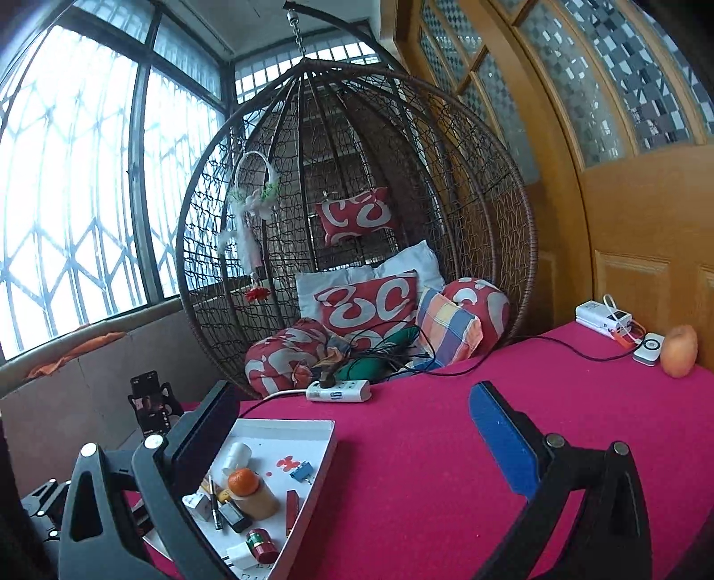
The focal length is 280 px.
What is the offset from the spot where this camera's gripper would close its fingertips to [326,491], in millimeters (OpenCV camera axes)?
(-39, 216, 170)

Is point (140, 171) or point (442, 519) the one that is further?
point (140, 171)

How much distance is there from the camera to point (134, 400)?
1.357ft

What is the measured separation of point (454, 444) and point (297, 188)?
3.441 feet

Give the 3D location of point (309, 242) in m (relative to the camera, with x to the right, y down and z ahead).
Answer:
(-0.192, -0.251, 1.133)

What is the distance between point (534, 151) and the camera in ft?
1.756

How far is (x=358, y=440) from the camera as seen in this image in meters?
0.398

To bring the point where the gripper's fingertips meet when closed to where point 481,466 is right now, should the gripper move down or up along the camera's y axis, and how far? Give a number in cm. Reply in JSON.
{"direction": "down", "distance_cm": 17.1}

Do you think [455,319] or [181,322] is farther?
[181,322]

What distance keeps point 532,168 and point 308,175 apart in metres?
0.847

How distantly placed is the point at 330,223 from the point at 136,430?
98.6cm

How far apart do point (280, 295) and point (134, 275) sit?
59.7 cm

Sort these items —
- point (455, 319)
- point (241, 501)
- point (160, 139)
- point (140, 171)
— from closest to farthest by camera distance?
point (241, 501) < point (455, 319) < point (140, 171) < point (160, 139)

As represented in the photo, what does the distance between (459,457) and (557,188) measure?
0.645 m

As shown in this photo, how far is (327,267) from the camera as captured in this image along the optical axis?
3.901 ft

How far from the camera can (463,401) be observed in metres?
0.418

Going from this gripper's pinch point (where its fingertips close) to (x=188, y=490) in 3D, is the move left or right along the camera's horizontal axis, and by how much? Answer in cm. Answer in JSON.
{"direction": "left", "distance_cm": 5.3}

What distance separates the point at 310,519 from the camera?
0.253 metres

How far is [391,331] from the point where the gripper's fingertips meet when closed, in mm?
799

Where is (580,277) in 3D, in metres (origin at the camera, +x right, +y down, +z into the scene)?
(0.571, -0.060, 0.519)

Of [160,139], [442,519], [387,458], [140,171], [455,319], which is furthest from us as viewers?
[160,139]

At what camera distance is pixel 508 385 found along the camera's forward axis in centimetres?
41.1

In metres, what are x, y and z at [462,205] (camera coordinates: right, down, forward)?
(0.384, -0.342, 0.890)

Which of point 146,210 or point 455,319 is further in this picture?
point 146,210

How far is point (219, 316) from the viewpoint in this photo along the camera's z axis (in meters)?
0.754

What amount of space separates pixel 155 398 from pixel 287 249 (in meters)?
0.799

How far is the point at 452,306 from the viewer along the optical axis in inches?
25.67
